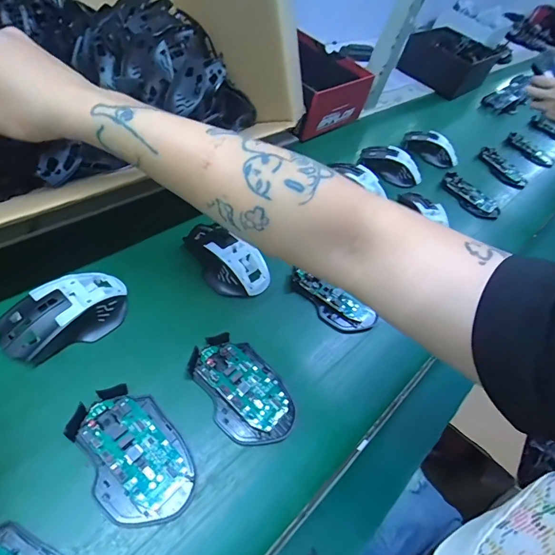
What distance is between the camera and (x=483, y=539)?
224mm

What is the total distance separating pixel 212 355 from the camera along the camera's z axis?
14.86 inches

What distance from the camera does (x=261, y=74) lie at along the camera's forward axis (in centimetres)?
48.1

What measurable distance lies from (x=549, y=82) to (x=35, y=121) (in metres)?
0.864

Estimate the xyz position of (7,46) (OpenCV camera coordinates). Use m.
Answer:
(-0.190, -0.162, 0.262)

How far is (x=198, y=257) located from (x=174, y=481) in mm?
244

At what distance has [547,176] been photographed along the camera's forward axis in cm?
82.2

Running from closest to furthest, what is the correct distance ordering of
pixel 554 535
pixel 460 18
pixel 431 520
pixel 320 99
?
pixel 554 535, pixel 431 520, pixel 320 99, pixel 460 18

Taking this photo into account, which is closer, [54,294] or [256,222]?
[256,222]

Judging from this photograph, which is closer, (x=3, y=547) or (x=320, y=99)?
(x=3, y=547)

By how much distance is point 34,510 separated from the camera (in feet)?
0.920

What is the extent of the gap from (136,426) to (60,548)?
92mm

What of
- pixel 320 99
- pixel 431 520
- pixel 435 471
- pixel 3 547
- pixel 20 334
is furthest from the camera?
pixel 435 471

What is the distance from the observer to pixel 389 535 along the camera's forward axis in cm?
42.3

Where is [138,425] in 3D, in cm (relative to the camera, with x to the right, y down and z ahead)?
(-12.0, 12.7, 32.2)

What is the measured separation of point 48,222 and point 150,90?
0.629 ft

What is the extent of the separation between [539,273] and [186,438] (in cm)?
30.0

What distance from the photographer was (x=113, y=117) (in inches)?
10.71

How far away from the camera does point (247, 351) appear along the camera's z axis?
39.4 centimetres

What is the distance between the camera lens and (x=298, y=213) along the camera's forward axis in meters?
0.276

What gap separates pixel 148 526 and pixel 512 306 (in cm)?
30.2

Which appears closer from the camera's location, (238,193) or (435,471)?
(238,193)

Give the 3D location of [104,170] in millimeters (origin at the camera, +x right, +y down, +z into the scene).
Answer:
(-179, -110, 385)
